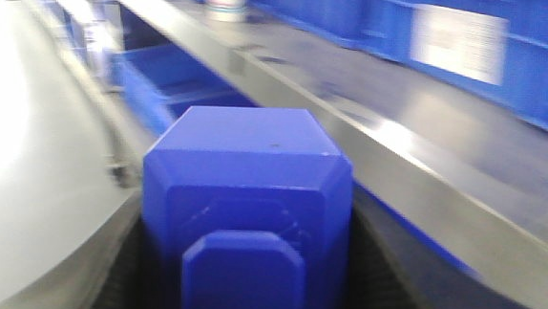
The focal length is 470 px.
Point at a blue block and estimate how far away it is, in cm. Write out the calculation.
Pixel: (247, 185)
Edge pixels: (146, 227), (347, 231)
Span in the image = sqrt((347 - 146)**2 + (231 - 227)**2) = 201 px
Real span ~ 4.3 cm
Depth = focal length * real span / span in the image = 470 * 4.3 / 201 = 10.1 cm
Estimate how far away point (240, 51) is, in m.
0.659
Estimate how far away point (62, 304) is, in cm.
7.3
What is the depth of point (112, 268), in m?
0.084
